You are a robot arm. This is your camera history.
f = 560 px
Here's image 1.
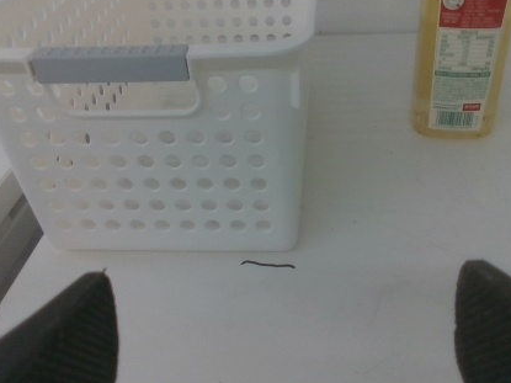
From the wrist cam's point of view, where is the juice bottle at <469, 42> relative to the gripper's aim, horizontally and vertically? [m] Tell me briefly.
It needs 0.129 m right and 0.015 m up.
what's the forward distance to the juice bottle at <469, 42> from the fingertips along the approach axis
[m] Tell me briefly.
About 0.273 m along the axis.
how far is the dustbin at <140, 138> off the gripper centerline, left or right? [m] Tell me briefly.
That's 0.069 m left.
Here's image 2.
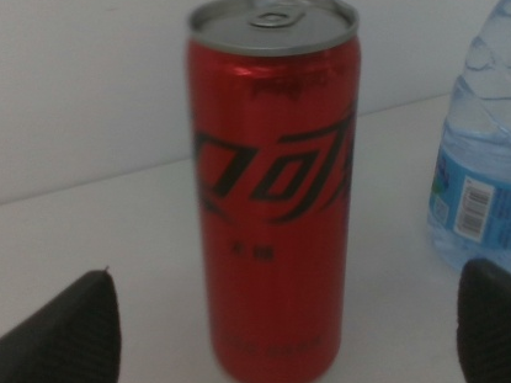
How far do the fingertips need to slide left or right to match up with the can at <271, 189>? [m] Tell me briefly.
0.003 m left, approximately.
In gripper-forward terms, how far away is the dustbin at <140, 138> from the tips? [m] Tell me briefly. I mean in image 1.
0.171 m along the approach axis.
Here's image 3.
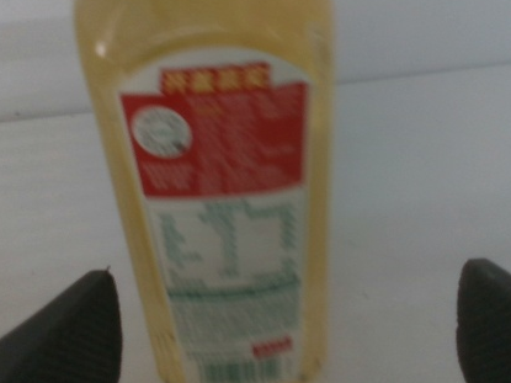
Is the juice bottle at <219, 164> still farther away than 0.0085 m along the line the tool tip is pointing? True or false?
True
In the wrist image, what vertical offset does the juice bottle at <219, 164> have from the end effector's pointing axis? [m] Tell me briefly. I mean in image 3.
It's 0.025 m up.
